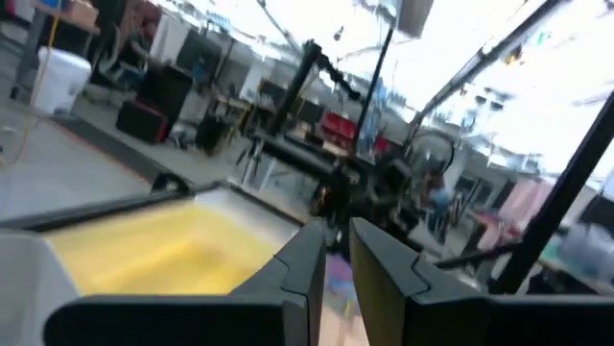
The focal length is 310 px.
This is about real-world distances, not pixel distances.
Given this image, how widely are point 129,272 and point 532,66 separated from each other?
15.875ft

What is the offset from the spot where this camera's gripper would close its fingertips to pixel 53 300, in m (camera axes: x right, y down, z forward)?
(-0.216, 0.081, 0.137)

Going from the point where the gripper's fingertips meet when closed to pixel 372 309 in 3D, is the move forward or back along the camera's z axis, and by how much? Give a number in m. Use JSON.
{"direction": "back", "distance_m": 0.029}

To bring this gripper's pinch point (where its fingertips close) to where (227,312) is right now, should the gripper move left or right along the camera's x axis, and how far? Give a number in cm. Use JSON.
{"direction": "left", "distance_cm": 1.9}

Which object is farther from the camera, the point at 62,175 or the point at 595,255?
the point at 62,175

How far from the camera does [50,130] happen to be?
2.963 meters

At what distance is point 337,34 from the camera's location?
4.400 meters

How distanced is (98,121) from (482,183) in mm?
5089

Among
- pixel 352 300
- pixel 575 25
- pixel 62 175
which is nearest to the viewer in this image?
pixel 352 300

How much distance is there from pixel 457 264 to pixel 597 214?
2.246 metres

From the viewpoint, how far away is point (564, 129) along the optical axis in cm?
378.6

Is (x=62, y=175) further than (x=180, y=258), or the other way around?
(x=62, y=175)

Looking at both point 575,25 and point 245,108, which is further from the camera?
point 245,108

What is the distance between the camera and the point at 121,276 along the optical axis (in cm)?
37.5

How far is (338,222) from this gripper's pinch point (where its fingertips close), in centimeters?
76.6

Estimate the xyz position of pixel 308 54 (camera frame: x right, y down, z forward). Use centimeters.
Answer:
(-0.5, -44.8, 114.4)

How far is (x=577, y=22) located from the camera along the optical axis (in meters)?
3.505

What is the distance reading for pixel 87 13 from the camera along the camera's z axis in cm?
360.1

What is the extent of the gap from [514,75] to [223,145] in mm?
4303

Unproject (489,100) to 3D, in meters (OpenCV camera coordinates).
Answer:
(2.432, -1.019, 4.168)

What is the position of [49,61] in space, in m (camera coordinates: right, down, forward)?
(-2.730, -1.203, 3.225)

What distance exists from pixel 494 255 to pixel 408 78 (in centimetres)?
422.2

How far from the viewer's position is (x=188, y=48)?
14.962 ft

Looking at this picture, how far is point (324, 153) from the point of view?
128.7 cm

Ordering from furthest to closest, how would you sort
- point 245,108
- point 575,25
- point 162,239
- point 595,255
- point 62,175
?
point 245,108 > point 575,25 > point 62,175 > point 595,255 > point 162,239

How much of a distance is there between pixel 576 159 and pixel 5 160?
120.70 inches

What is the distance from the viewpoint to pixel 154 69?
4.059 metres
